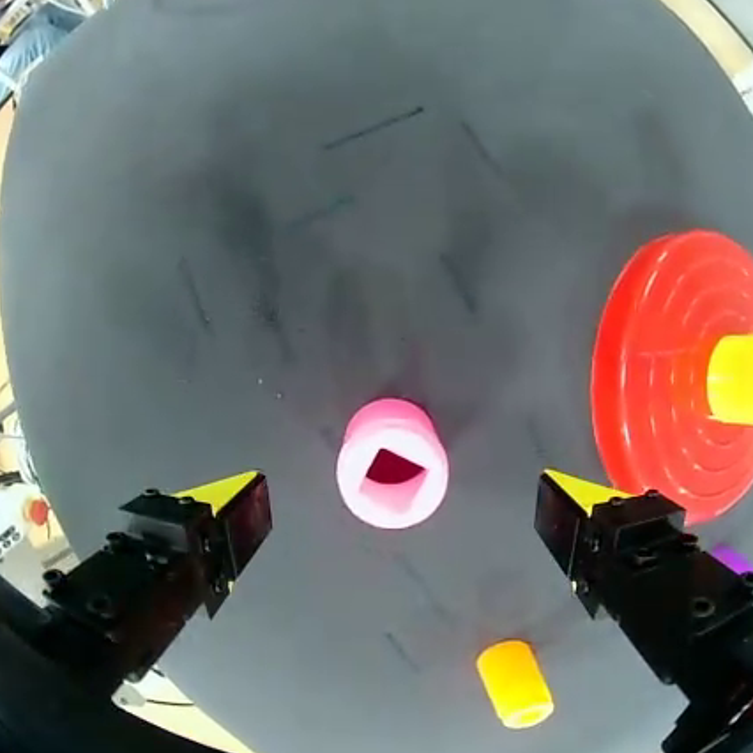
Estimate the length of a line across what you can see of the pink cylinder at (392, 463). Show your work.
Real size ≈ 3.3 cm
Edges: (338, 463), (448, 463)
Size in pixels = 448 − 338 = 110 px
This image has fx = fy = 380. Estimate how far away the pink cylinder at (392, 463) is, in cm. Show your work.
Distance from the camera = focal length × real size ÷ size in pixels = 380 × 3.3 ÷ 110 = 11.4 cm
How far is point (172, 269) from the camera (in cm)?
15.3
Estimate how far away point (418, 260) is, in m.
0.160
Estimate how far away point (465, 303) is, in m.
0.161
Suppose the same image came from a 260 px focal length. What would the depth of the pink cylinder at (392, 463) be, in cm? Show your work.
Distance from the camera = focal length × real size ÷ size in pixels = 260 × 3.3 ÷ 110 = 7.8 cm
